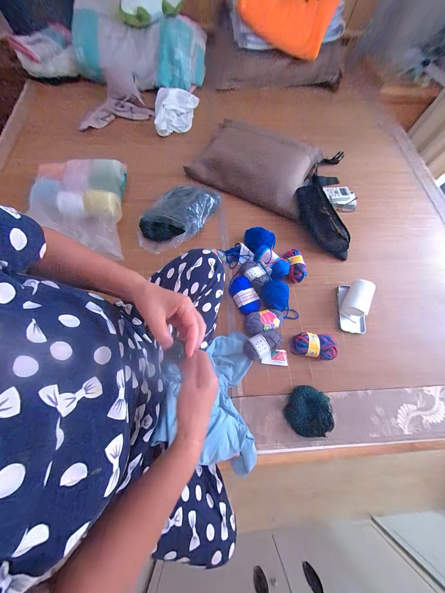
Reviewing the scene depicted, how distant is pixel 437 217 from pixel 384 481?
1144 millimetres

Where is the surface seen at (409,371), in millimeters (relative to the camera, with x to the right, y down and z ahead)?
(531, 214, 533)

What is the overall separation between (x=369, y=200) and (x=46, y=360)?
1112mm

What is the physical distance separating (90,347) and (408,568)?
1.126 m

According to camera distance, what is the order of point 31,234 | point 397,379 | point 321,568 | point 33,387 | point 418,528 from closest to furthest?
1. point 33,387
2. point 31,234
3. point 397,379
4. point 321,568
5. point 418,528

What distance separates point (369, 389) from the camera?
1.671ft

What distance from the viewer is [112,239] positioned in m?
0.606

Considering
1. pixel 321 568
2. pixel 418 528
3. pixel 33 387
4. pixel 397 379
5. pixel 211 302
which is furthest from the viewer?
pixel 418 528

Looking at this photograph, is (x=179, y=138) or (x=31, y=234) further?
(x=179, y=138)

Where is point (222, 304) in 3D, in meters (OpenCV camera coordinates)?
(0.001, 0.032, 0.751)

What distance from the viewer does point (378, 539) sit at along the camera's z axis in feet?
2.185

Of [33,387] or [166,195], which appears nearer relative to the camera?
[33,387]

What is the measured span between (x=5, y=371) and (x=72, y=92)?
149.5 cm

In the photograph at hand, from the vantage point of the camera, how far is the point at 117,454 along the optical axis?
8.58 inches

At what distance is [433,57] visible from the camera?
1.309m

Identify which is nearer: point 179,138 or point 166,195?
point 166,195

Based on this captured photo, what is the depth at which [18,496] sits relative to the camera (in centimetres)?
15.7

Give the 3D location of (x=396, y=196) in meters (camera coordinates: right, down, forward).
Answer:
(0.762, -0.437, 0.823)

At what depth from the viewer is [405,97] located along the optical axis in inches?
59.24

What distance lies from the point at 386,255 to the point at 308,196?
1.174ft

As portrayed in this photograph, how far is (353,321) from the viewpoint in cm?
57.4

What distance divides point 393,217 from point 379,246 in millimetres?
187

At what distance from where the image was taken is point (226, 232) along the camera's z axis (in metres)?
0.689
